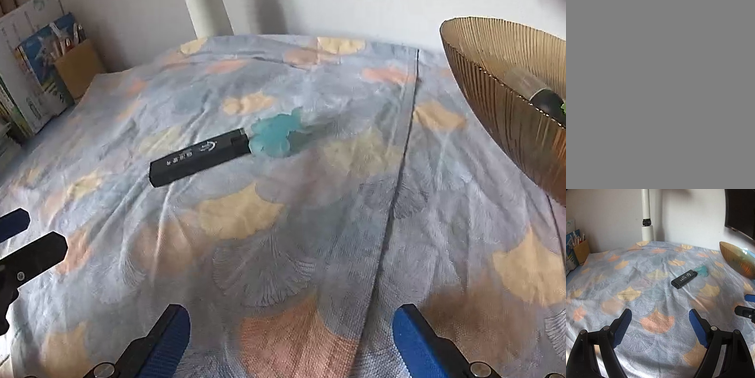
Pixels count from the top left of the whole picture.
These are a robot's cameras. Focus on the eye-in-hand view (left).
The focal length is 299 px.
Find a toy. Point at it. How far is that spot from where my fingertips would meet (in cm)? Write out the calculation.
Where the fingertips would meet: at (291, 309), depth ≈ 12.9 cm
Toy: at (279, 136), depth ≈ 20.2 cm
Ahead = object depth − fingertip depth = 20.2 − 12.9 = 7.3 cm
Right of the fingertips ≈ -0.7 cm
Down from the fingertips ≈ -9.9 cm
Straight-line distance = √(ahead² + right² + down²) = √(7.3² + (-0.7)² + (-9.9)²) = 12.3 cm
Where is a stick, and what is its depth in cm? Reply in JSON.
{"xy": [198, 159], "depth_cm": 20.6}
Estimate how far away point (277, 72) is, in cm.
29.6
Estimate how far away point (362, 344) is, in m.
0.116
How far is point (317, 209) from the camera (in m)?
0.167
